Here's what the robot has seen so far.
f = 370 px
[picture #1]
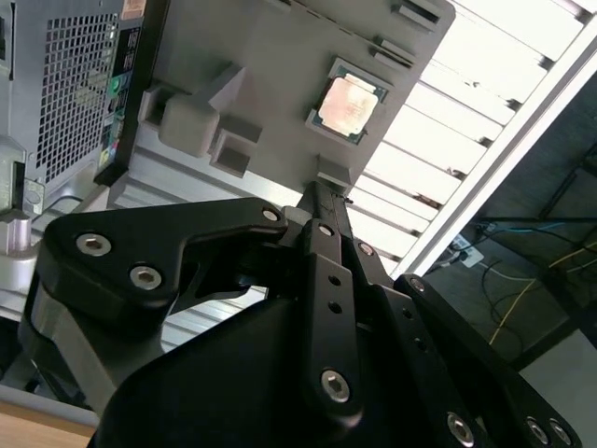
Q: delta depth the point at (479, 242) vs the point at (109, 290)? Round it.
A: 129 centimeters.
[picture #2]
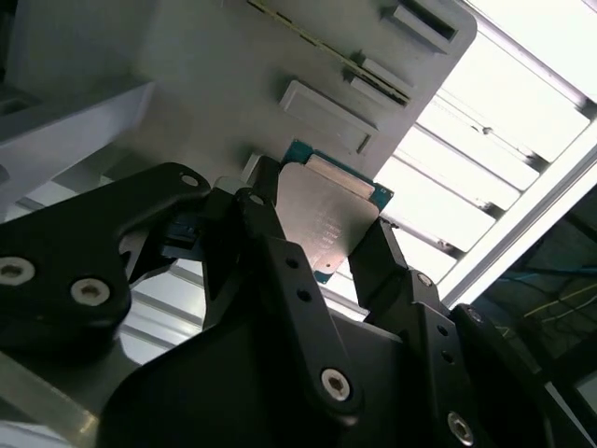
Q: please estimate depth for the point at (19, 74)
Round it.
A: 21 centimeters.
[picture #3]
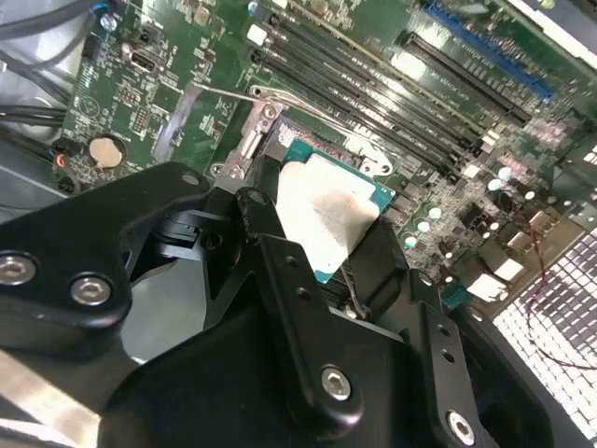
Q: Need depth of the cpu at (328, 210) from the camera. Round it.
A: 15 centimeters.
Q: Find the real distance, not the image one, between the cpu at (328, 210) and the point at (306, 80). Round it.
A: 10 centimeters.
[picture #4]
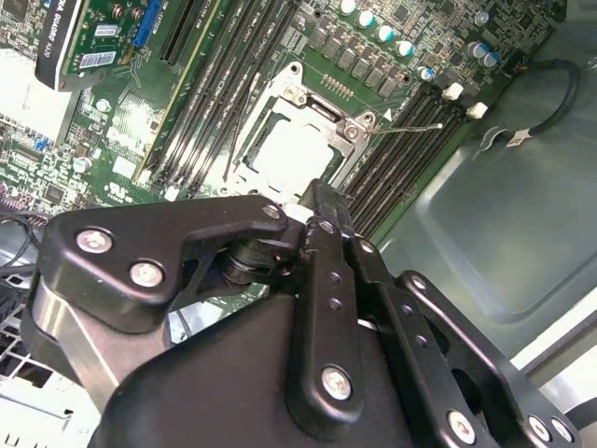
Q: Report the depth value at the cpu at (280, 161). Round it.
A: 25 centimeters.
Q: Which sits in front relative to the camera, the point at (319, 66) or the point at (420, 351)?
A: The point at (420, 351).
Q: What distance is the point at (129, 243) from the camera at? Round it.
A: 7 centimeters.
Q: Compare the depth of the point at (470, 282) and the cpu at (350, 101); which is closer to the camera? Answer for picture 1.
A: The cpu at (350, 101).
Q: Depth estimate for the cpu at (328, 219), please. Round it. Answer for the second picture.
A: 14 centimeters.
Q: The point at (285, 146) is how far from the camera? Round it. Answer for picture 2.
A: 22 centimeters.
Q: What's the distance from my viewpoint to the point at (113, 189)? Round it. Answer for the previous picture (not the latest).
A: 9 centimeters.
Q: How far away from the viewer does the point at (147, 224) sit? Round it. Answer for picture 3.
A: 9 centimeters.
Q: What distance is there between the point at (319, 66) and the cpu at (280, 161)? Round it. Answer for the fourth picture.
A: 6 centimeters.
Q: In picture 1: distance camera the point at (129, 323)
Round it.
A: 7 centimeters.
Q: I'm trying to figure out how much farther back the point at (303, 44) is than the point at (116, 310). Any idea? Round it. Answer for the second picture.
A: 14 centimeters.
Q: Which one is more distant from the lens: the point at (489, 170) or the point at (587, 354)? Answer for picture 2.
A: The point at (587, 354).
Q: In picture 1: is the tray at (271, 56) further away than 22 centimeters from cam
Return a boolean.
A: True
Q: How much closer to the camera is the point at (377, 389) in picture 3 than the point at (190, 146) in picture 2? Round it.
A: 15 centimeters.
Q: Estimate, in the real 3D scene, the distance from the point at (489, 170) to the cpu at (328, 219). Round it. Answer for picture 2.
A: 15 centimeters.
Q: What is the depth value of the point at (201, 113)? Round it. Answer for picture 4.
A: 24 centimeters.
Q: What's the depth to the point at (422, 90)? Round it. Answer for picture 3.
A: 22 centimeters.
